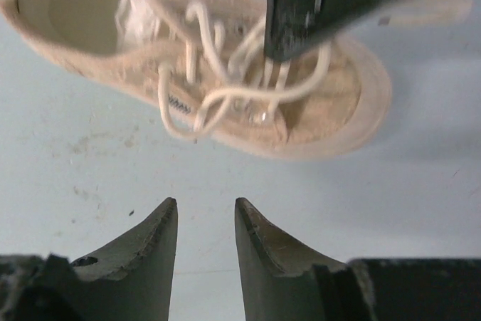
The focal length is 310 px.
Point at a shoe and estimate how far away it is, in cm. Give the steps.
Position in the image: (168, 48)
Opposite edges: (7, 21), (388, 105)
Span in pixels = √((388 − 7)² + (105 − 21)²) = 390 px
Real span ≈ 21.9 cm
Distance from the camera = focal length × real span / span in pixels = 310 × 21.9 / 390 = 17.4 cm
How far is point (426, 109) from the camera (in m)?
0.249
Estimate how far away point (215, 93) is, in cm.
16.8
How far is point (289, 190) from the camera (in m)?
0.260
